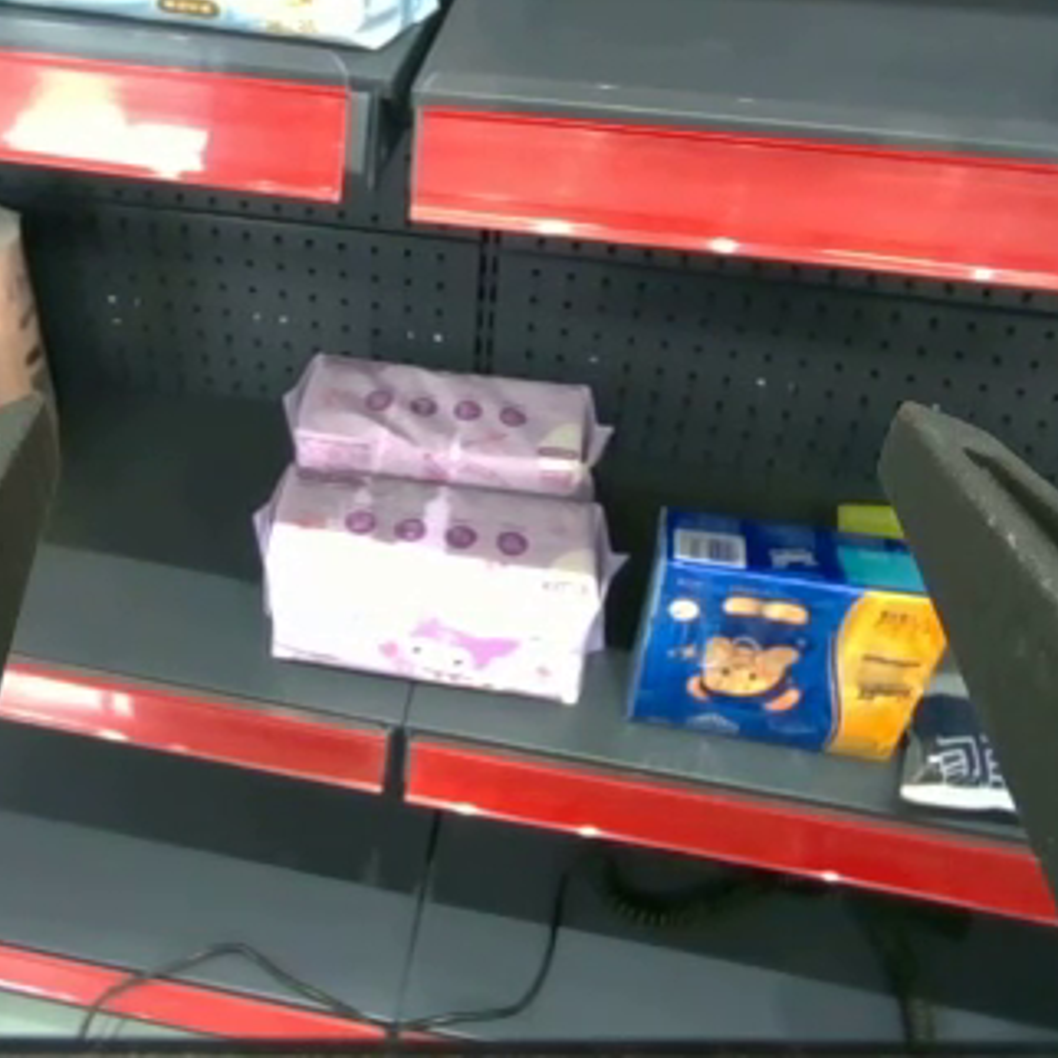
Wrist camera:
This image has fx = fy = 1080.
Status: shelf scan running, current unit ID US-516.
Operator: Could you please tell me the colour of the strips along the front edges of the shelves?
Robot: Red
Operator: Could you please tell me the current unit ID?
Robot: US-516
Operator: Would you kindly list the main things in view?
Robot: Shelves, wrapped packages, a cable, a shoe-like item, gripper jaws
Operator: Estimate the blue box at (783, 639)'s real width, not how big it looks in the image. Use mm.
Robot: 165
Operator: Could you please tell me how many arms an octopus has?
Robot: Eight
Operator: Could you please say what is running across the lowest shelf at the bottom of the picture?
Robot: It is a thin black cable.
